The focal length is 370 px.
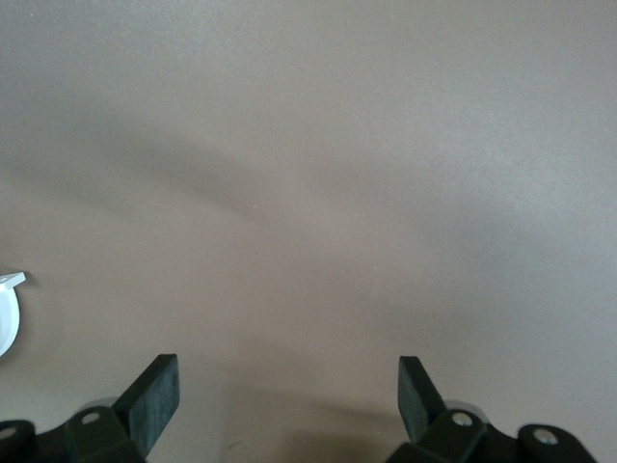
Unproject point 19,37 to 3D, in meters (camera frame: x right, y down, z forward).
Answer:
(-0.206, -0.140, 0.263)

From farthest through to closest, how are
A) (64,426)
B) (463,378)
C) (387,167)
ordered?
1. (463,378)
2. (387,167)
3. (64,426)

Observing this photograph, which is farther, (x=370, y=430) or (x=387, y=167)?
(x=370, y=430)

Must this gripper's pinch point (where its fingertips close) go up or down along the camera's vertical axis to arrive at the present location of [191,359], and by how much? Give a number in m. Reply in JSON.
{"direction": "down", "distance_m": 0.058}

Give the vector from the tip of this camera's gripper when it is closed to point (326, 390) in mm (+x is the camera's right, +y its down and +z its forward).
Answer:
(25, 95, 214)

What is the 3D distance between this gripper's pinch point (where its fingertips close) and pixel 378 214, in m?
0.181

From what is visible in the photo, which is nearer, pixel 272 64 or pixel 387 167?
pixel 272 64

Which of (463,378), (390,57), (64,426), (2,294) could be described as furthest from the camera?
(463,378)

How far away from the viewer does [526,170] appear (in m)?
0.301

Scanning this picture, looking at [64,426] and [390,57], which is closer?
[64,426]

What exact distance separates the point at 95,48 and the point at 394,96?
220 mm

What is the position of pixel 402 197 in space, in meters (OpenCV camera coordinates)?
(0.075, -0.032, 0.308)

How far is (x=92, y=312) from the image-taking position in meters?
0.343

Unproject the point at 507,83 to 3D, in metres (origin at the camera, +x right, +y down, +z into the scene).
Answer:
(0.147, -0.114, 0.277)

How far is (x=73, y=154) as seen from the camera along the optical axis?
0.292m

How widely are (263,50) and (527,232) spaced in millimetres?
262

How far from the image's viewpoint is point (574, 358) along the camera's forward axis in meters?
0.369

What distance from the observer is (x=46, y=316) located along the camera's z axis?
1.129 feet

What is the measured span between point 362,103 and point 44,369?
1.278ft

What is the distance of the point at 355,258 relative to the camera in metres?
0.327

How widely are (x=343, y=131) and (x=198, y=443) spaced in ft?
1.176

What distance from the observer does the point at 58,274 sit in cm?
32.8

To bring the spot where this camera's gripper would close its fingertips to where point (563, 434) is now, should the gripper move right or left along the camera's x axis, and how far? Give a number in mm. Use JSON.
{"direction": "right", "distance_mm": 75}

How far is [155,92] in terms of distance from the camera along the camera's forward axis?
27.7 cm

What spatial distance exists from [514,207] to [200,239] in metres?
0.267

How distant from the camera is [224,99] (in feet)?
0.916

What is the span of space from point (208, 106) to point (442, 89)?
0.176m
